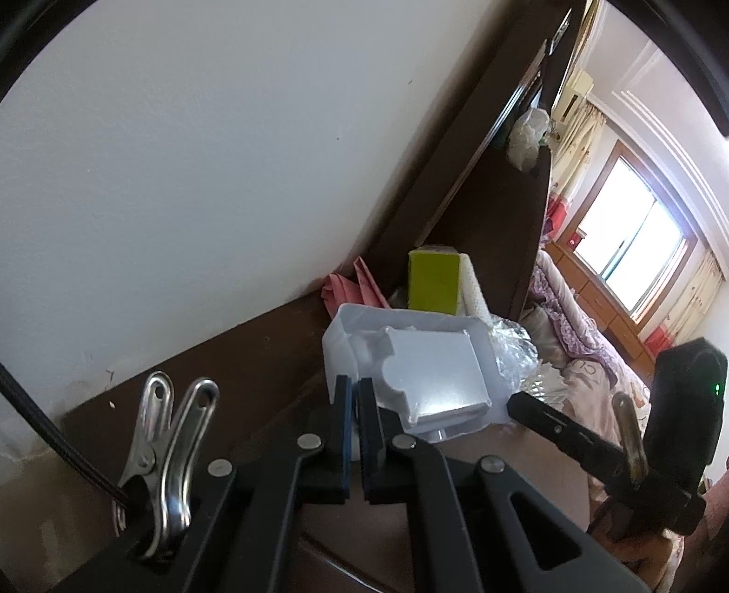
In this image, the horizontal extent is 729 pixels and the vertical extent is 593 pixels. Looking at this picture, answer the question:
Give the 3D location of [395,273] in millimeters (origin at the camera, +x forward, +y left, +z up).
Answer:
(301, -33, 24)

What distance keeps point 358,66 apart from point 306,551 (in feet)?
0.79

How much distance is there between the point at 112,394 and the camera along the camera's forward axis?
0.10m

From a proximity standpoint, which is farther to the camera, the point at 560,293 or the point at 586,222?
the point at 586,222

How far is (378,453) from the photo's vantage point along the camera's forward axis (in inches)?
2.85

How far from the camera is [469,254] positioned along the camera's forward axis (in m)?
0.41

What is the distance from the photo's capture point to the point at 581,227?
2.42 metres

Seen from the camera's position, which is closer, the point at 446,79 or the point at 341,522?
the point at 341,522

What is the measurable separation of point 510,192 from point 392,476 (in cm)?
40.9

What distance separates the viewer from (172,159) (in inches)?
2.96

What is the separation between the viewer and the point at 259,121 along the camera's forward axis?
0.10 metres

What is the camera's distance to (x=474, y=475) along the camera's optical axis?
0.06 metres

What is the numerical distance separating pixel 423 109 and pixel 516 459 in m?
0.31

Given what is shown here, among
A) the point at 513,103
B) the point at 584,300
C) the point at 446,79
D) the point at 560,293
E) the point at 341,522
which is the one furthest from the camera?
the point at 584,300

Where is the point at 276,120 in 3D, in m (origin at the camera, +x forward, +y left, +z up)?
(0.102, 0.037, 0.076)

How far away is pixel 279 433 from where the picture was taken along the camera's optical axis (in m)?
0.14

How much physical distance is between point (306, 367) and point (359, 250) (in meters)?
0.14

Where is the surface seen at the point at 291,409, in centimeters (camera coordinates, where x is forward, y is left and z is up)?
(16.0, 4.4, -6.8)

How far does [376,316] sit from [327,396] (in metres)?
0.07

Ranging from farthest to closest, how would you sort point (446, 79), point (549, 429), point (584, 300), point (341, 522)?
point (584, 300) > point (446, 79) > point (549, 429) > point (341, 522)

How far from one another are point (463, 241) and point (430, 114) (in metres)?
0.24

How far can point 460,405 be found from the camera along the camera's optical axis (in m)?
0.13

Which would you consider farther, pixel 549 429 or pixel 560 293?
pixel 560 293
